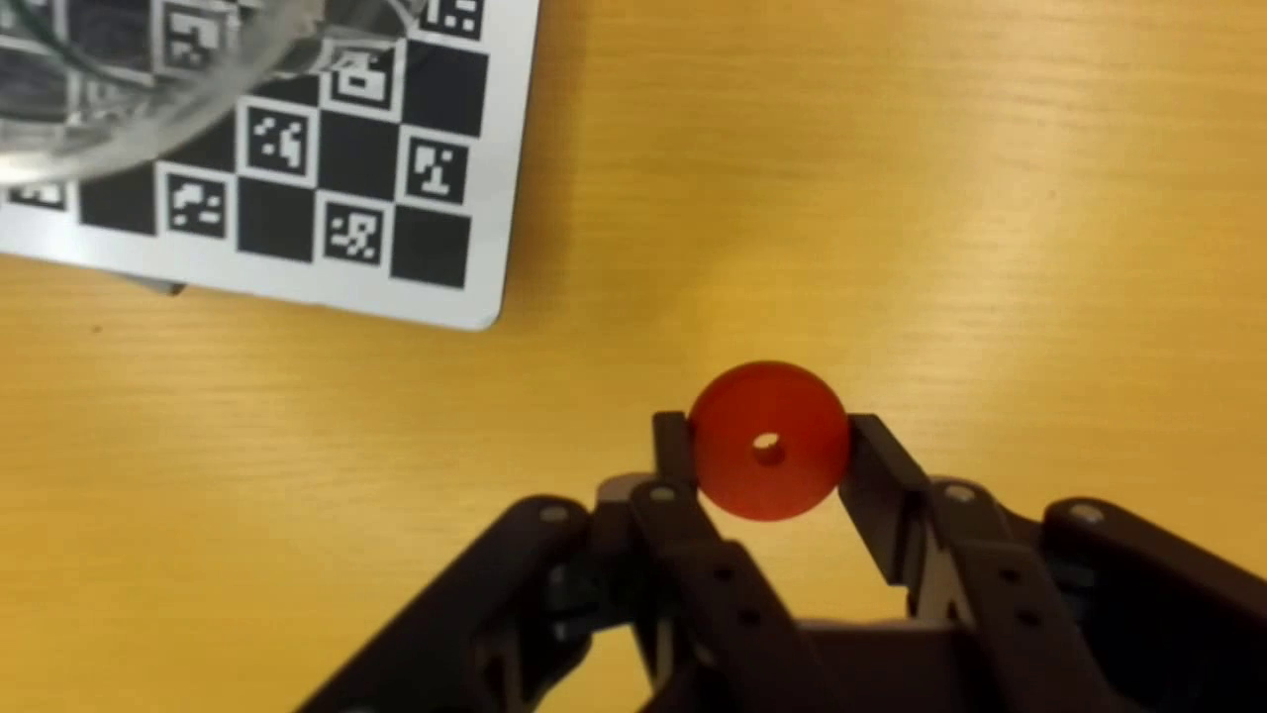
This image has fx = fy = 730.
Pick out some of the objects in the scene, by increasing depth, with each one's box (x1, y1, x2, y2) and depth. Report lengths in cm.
clear plastic container: [0, 0, 427, 185], 17.7 cm
checkered calibration board: [0, 0, 539, 330], 18.6 cm

